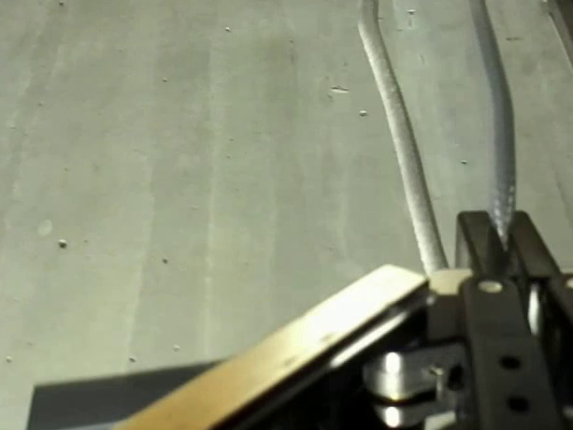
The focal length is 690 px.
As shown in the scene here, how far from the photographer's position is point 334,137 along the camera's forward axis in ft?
1.92

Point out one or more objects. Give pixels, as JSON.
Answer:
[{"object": "rope", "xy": [504, 124]}]

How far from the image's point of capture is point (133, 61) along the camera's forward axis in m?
0.69

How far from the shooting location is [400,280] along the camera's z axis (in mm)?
125

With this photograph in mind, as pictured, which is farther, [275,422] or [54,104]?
[54,104]

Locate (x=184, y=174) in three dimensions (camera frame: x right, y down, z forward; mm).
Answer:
(-85, -35, 598)

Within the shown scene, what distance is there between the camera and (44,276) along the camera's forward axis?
1.865 ft

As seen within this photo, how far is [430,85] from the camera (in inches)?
23.20

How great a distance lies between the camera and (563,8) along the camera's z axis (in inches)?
58.31

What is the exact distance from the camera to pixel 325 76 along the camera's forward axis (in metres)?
0.63

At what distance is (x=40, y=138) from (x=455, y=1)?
1.335ft

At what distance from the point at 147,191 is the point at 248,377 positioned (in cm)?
50.9

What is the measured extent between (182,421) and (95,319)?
1.516 ft

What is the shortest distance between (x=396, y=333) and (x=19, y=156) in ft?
1.96

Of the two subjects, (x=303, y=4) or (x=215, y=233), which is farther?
(x=303, y=4)

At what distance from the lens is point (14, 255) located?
23.13 inches

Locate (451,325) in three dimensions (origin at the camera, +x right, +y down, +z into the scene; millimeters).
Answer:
(30, 20, 122)

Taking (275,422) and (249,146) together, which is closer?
(275,422)
